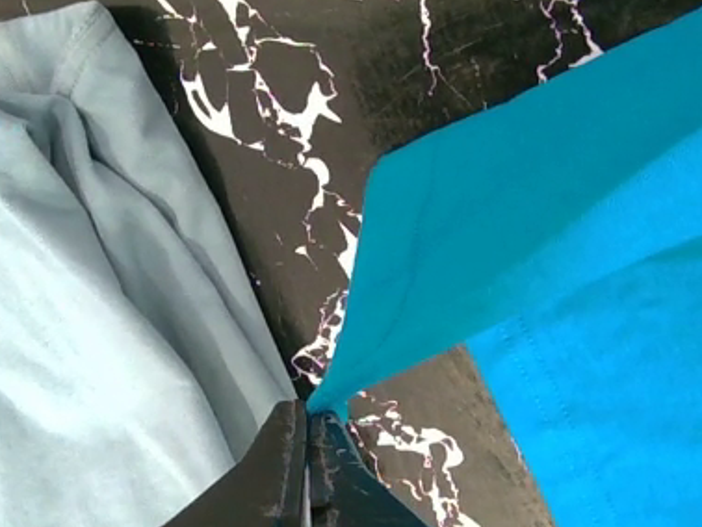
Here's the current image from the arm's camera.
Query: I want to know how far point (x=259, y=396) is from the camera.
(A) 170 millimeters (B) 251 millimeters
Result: B
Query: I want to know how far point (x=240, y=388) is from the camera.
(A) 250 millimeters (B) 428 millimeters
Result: A
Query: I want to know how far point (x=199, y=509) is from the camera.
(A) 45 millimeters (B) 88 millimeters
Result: B
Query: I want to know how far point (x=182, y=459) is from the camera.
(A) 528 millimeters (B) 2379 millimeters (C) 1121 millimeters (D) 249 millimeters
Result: D
